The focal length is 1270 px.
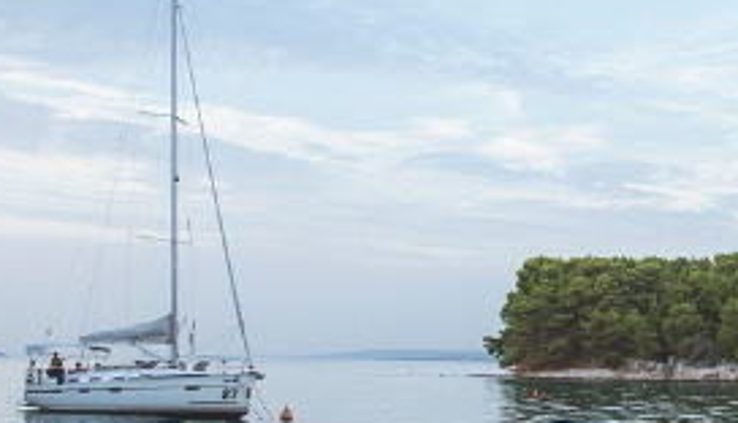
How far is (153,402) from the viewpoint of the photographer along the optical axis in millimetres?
67008

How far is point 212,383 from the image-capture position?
6589cm

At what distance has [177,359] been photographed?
2675 inches

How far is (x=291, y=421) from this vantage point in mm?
70214
